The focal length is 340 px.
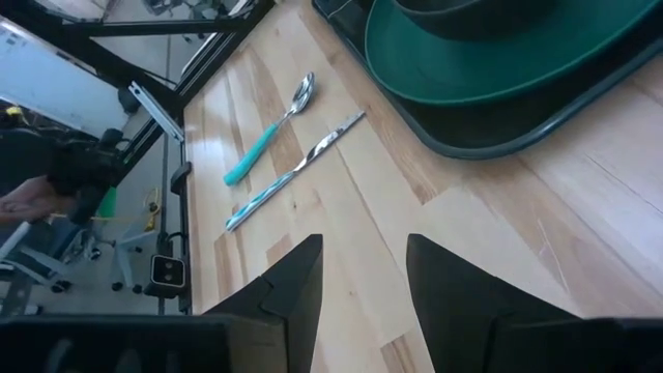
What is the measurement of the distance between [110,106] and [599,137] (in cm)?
491.8

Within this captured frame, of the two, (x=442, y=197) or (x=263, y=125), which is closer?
(x=442, y=197)

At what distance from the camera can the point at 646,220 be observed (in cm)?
18.8

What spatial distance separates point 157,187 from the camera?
2.86 m

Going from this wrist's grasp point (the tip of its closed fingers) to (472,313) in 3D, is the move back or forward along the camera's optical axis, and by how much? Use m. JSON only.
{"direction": "back", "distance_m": 0.044}

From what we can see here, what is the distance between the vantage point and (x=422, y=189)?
0.29 metres

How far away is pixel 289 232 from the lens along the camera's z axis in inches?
14.63

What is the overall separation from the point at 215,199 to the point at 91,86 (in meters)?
4.51

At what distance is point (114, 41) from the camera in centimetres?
63.9

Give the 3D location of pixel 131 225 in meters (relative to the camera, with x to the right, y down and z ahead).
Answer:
(-1.709, 0.318, 2.821)

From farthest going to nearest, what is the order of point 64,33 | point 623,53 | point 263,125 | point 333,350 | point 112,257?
point 112,257, point 64,33, point 263,125, point 333,350, point 623,53

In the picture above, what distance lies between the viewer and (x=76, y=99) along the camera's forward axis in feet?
12.66

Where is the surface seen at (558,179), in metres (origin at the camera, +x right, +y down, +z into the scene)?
(0.152, -0.005, 0.224)

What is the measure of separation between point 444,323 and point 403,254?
0.20 m

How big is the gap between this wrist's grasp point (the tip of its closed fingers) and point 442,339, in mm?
38

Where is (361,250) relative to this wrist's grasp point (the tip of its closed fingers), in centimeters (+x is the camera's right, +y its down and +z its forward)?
(1.5, 3.8, 19.3)

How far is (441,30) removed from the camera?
25.7 cm

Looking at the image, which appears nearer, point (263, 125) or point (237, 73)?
point (263, 125)

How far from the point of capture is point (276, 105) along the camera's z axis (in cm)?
49.7

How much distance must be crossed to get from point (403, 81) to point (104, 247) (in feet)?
11.46

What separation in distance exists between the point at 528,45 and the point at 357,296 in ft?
0.81

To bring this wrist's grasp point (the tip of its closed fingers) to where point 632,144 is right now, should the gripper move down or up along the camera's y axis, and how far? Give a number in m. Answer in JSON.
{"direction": "up", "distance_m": 0.045}

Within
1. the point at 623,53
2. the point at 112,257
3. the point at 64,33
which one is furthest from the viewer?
the point at 112,257

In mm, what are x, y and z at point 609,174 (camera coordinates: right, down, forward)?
(173, -8, 207)

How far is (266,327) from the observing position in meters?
0.05

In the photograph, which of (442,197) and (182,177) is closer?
(442,197)

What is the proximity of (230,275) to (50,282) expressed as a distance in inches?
100.87
